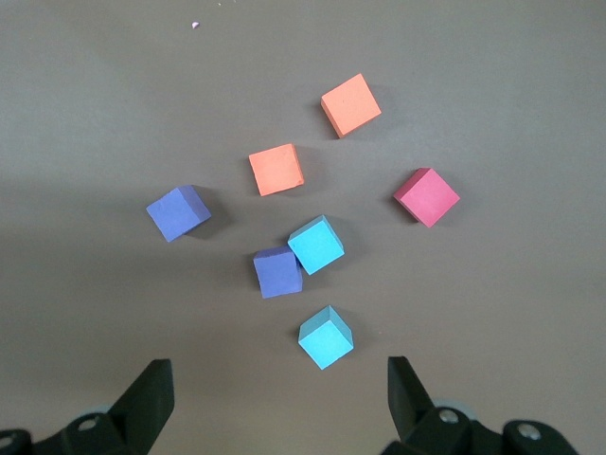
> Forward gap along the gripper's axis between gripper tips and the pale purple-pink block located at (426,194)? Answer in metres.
Around 0.346 m to go.
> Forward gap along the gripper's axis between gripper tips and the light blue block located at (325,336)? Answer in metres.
Around 0.369 m to go.
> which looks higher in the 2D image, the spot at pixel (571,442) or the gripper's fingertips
In the 2D image, the gripper's fingertips appear higher than the spot at pixel (571,442).
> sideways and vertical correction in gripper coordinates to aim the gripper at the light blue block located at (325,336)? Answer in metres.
To line the gripper up with the light blue block located at (325,336) in its own frame, it should move 0.044 m to the right and 0.144 m down.
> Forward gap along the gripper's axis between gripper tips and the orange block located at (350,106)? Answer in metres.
Around 0.344 m to go.
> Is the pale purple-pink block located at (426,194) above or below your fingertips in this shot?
The pale purple-pink block located at (426,194) appears above the fingertips in the shot.
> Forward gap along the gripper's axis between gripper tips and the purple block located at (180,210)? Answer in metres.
Around 0.366 m to go.
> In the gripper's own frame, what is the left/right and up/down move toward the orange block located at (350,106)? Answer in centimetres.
The alignment correction needed for the orange block located at (350,106) in the gripper's own frame is 7.5 cm to the right and 18.3 cm up.
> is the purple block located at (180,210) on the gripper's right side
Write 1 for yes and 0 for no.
0
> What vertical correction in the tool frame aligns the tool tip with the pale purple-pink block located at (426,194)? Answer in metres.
In the gripper's frame, the vertical correction needed to align with the pale purple-pink block located at (426,194) is 0.067 m up.
